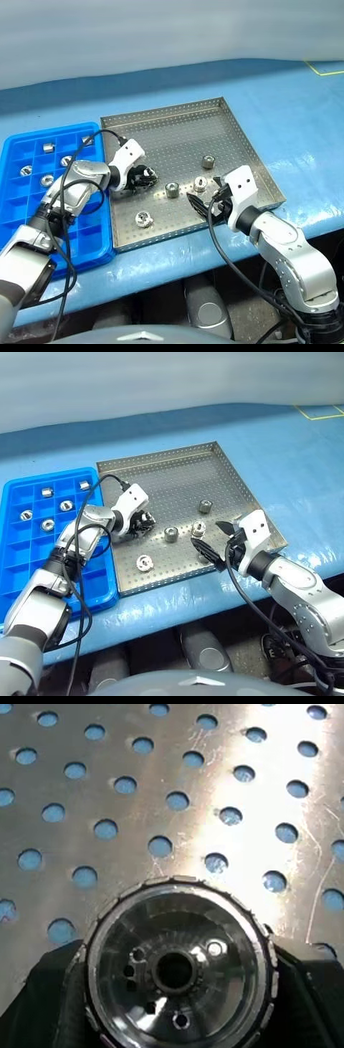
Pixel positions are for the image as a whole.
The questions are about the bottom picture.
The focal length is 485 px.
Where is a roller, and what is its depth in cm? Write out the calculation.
Position in the image: (179, 980)
Edges: (109, 1047), (246, 910)
Size in the image = √((246 - 109)² + (1047 - 910)²) = 194 px
Actual size ≈ 3.9 cm
Distance from the camera = focal length · actual size / size in the image = 485 · 3.9 / 194 = 9.8 cm
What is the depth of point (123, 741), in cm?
13.8
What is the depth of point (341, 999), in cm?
8.0
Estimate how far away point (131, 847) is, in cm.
12.3
